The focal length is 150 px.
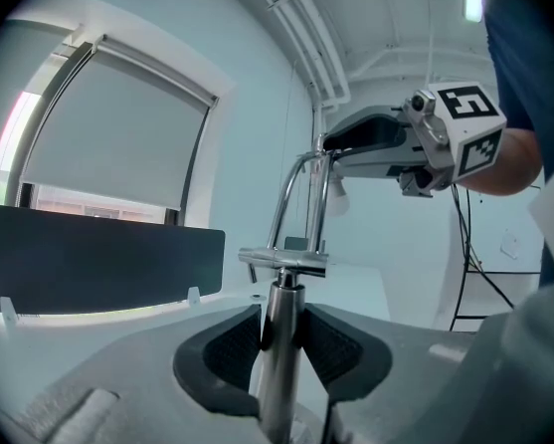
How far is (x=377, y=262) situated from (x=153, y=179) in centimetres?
182.6

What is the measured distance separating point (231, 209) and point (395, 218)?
152.5 cm

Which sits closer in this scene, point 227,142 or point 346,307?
point 346,307

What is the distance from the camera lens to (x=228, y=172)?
0.664 metres

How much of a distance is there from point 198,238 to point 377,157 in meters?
0.502

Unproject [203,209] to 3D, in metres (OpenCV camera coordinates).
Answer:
(-0.311, -0.055, 0.605)

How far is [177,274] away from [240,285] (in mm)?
373

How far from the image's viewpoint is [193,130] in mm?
693

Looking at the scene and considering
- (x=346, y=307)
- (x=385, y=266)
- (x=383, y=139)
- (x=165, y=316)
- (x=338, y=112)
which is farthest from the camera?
(x=338, y=112)

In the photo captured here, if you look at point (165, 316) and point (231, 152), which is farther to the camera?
point (231, 152)

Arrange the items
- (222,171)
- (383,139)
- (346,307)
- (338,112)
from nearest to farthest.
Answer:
(383,139)
(346,307)
(222,171)
(338,112)

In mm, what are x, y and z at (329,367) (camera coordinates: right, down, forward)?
(31, 88, 64)

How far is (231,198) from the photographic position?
2.241ft

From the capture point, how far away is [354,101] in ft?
5.320

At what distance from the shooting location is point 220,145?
0.621 m

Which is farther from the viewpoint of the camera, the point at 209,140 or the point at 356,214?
the point at 356,214

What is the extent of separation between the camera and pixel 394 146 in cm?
12.3

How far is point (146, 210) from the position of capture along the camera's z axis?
0.607 metres

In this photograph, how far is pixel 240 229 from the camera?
0.731m

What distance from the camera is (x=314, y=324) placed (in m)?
0.085

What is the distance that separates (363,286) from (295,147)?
3.913ft

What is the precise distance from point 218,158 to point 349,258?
147.2 cm

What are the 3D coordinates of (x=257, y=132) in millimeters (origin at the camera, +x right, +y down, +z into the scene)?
(-120, -525, 820)
